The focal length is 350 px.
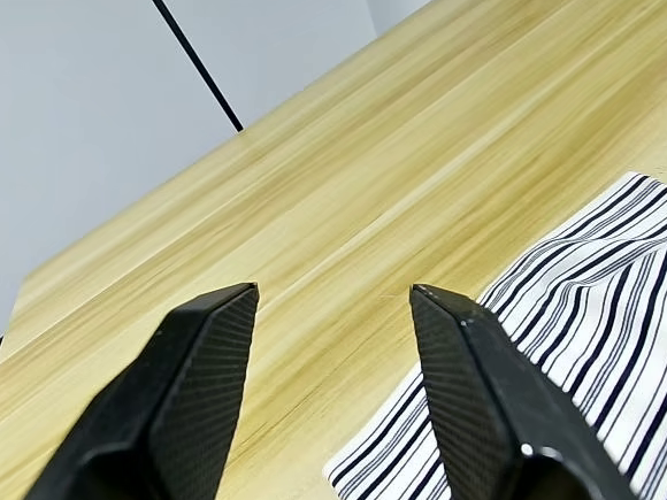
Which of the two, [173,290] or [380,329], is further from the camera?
[173,290]

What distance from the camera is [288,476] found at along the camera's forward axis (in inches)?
8.53

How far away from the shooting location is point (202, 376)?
2.51 inches

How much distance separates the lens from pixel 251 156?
67.7 cm

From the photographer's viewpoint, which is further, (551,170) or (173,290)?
(173,290)

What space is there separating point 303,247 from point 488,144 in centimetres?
23.8

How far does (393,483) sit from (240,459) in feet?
0.371

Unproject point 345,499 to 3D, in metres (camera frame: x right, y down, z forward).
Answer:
(0.007, 0.146, 0.193)

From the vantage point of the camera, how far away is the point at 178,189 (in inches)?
27.95

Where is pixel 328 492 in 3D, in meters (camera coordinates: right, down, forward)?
(-0.003, 0.146, 0.200)

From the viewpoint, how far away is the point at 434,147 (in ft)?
1.438

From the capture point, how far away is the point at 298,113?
0.750 meters

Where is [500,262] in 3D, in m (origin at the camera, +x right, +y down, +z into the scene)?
(0.133, 0.010, 0.272)

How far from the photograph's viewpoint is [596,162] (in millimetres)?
309

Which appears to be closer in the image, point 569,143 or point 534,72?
point 569,143

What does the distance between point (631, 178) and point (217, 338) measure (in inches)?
13.46

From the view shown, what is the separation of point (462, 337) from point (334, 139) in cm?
55.0

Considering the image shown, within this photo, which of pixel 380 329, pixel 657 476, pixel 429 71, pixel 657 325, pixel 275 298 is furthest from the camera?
pixel 429 71

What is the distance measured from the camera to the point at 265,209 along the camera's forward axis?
50.1cm

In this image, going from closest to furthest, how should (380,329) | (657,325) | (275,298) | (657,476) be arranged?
1. (657,476)
2. (657,325)
3. (380,329)
4. (275,298)

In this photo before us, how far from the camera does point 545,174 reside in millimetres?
325

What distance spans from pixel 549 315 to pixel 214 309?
222 millimetres

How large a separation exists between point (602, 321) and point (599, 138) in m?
0.213
